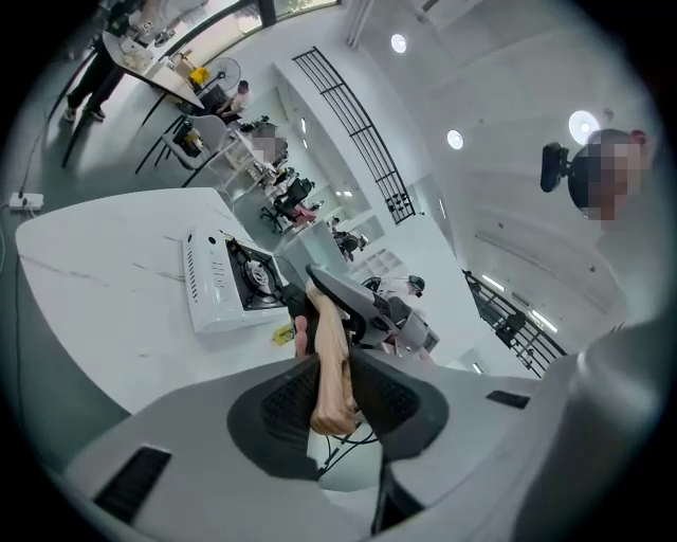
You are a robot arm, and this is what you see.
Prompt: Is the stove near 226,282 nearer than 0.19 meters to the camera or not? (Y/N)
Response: N

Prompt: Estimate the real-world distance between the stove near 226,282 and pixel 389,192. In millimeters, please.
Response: My estimate is 5243 millimeters.

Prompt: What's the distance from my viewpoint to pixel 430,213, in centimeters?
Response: 515.7 centimeters, roughly.

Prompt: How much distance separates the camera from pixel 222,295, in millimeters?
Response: The camera is 299 millimeters from pixel 222,295.

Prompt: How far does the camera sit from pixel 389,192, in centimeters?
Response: Approximately 456.2 centimeters.

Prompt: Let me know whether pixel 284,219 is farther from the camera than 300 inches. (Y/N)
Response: N

